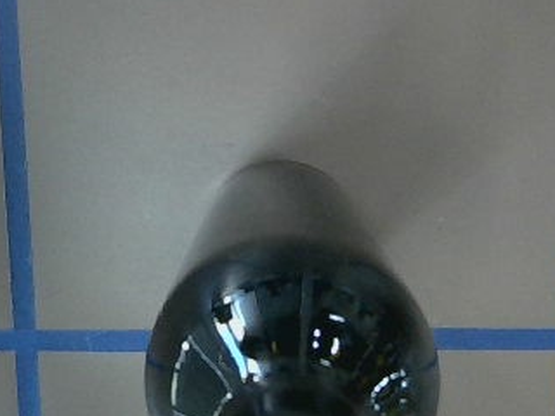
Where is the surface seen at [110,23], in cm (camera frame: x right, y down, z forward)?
(-6.9, -7.6, 32.6)

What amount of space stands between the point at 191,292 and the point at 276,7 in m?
0.17

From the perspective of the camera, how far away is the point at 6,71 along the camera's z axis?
330mm

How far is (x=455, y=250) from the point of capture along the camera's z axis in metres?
0.35

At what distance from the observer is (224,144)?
0.34 m

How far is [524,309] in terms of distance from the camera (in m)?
0.35

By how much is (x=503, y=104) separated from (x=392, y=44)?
53 mm

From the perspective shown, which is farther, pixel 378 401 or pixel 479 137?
pixel 479 137

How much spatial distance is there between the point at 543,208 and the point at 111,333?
19.4 centimetres

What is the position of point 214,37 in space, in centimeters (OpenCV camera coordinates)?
(-2.6, -7.0, 32.7)

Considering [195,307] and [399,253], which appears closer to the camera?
[195,307]

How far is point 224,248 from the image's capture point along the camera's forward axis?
0.667 ft

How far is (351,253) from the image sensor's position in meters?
0.20

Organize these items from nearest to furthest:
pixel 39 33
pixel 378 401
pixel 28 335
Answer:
pixel 378 401 → pixel 39 33 → pixel 28 335

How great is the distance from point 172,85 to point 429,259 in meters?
0.13

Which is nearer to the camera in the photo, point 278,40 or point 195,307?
point 195,307

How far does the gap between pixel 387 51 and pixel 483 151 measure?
0.191 feet

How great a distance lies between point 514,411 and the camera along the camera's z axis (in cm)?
36.2

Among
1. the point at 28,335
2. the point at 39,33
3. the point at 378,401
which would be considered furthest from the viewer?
the point at 28,335

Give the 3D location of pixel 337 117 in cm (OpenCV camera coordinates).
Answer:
(2.5, -3.8, 33.5)

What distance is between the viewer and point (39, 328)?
0.35 meters

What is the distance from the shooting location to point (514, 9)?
1.069ft

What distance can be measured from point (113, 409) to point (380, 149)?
0.546 ft
